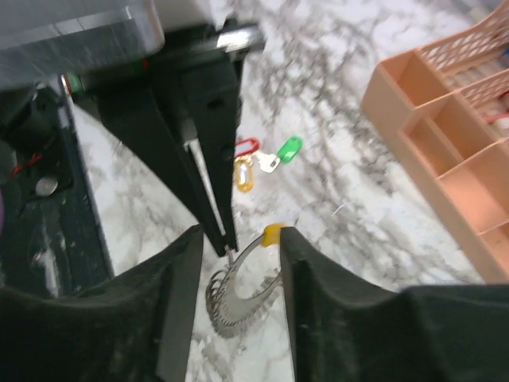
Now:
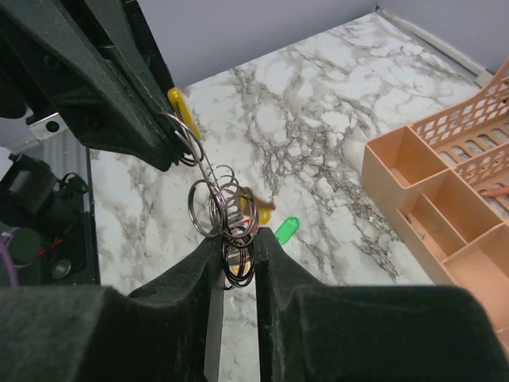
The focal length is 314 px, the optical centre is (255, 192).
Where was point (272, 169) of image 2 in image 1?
[272, 89]
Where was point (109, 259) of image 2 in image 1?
[101, 177]
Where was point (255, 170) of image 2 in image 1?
[254, 90]
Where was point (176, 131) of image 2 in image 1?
moved
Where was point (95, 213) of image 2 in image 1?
[77, 129]
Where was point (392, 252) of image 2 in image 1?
[389, 171]
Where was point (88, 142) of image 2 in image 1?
moved
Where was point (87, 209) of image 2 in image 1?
[65, 124]
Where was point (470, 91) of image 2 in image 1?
[463, 24]
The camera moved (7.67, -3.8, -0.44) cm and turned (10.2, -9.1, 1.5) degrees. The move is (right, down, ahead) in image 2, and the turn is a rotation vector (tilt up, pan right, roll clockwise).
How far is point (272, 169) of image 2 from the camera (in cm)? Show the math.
In image 1: (272, 89)
Lens distortion: small
Corrected for the turn = (272, 89) rotated by (-10.2, 9.1, -1.5) degrees = (319, 146)
Parallax in x = 319 - 272 = 47 px
Pixels from centre = 319 - 255 = 64 px
Depth = (focal length * move right - pixels from centre * move ahead) / parallax = (314 * 7.67 - 64 * (-0.44)) / 47 = (2408.38 - (-28.16)) / 47 = 2436.54 / 47 = 51.8 cm
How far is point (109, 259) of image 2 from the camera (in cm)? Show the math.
In image 1: (101, 177)
Lens distortion: small
Corrected for the turn = (101, 177) rotated by (-10.2, 9.1, -1.5) degrees = (158, 236)
Parallax in x = 158 - 109 = 49 px
Pixels from centre = 158 - 255 = -97 px
Depth = (focal length * move right - pixels from centre * move ahead) / parallax = (314 * 7.67 - (-97) * (-0.44)) / 49 = (2408.38 - 42.68) / 49 = 2365.7 / 49 = 48.3 cm
